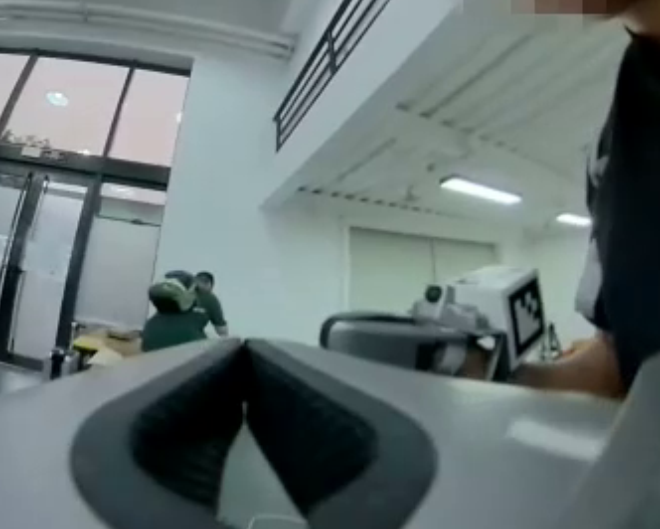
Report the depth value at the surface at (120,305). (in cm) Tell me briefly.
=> I'd estimate 291 centimeters.
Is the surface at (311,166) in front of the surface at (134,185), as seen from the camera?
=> Yes
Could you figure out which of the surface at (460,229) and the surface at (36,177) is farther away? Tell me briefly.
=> The surface at (460,229), I'd say.
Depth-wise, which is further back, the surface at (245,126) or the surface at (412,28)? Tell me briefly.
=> The surface at (245,126) lies farther out.
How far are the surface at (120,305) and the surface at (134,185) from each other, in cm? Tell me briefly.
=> Somewhere around 150 centimeters.
